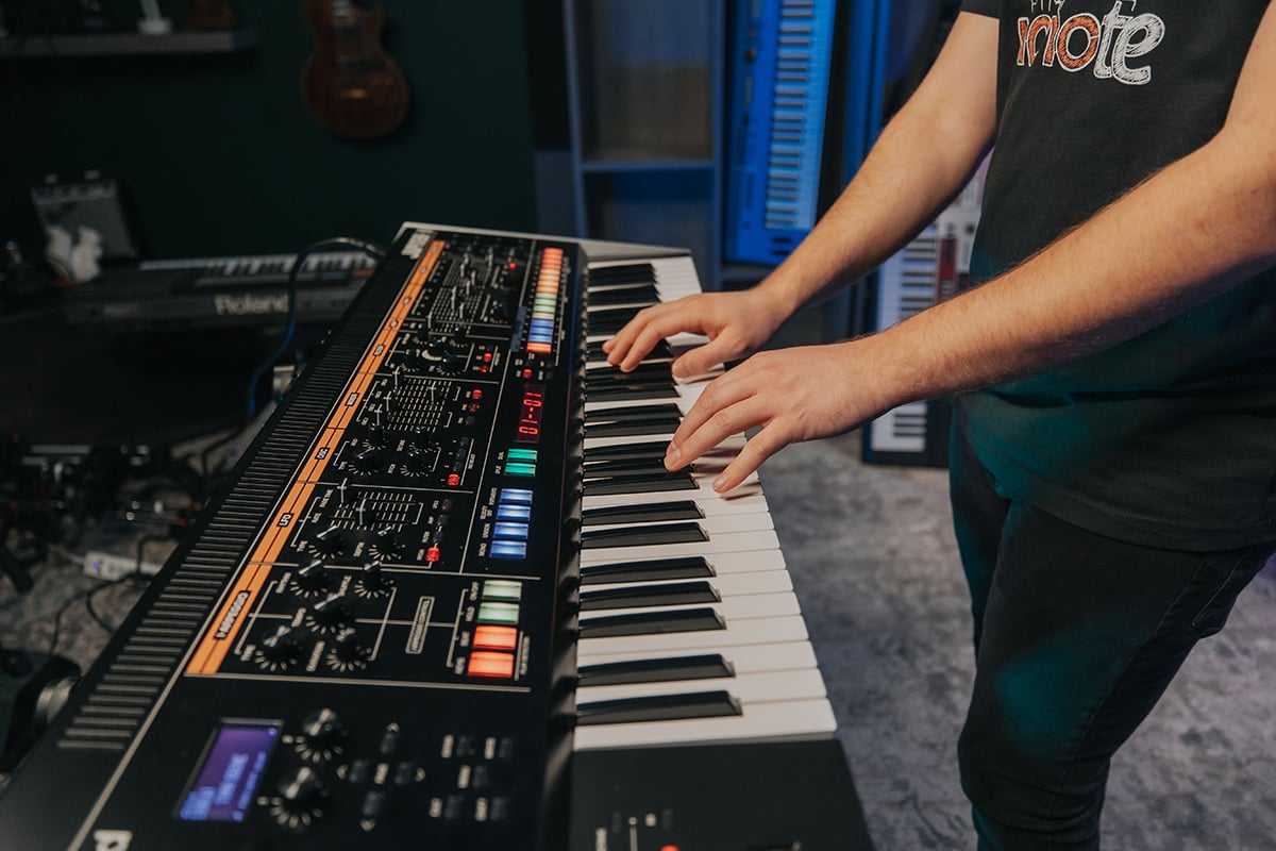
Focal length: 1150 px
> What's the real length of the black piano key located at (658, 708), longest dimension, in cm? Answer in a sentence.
It measures roughly 9.0 centimetres.
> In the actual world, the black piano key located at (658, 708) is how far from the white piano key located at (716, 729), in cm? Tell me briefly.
Best guess: 3.3 centimetres.
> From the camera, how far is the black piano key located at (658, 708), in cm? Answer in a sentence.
I'd say 63.1 centimetres.
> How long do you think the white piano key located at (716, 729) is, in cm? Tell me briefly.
around 14.0 centimetres
